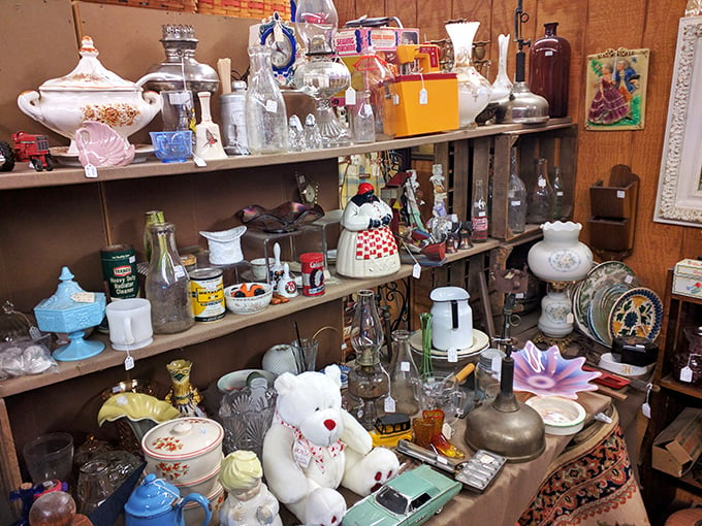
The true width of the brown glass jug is fifteen centimetres.
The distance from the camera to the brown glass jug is two hundred ninety-one centimetres.
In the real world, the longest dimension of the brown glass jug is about thirty-four centimetres.
